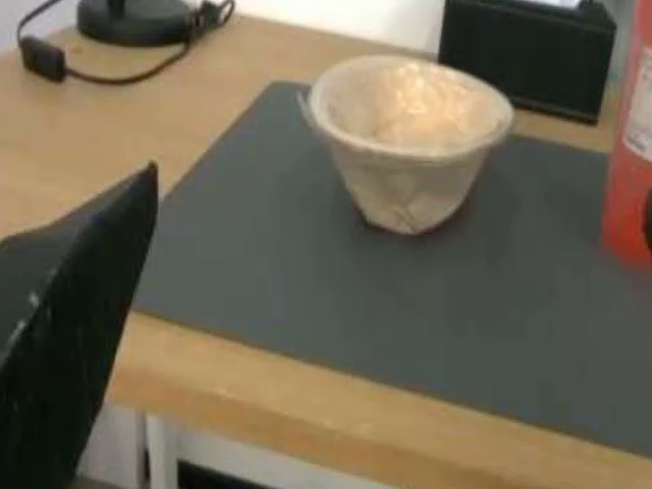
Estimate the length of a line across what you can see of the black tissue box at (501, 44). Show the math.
True size ≈ 19.5 cm
Edges: (442, 33), (608, 65)
Size in pixels = √((608 − 442)² + (65 − 33)²) = 169 px
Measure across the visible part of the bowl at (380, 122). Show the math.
True size ≈ 13.1 cm
Edges: (316, 82), (473, 181)
Size in pixels = √((473 − 316)² + (181 − 82)²) = 186 px
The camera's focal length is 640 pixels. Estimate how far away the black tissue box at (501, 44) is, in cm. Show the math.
Distance = focal length × true size ÷ size in pixels = 640 × 19.5 ÷ 169 = 73.8 cm
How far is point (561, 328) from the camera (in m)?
0.41
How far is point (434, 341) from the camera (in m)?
0.38
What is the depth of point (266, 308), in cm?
38.9
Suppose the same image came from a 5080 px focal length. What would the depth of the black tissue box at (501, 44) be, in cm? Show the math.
Distance = focal length × true size ÷ size in pixels = 5080 × 19.5 ÷ 169 = 586.2 cm
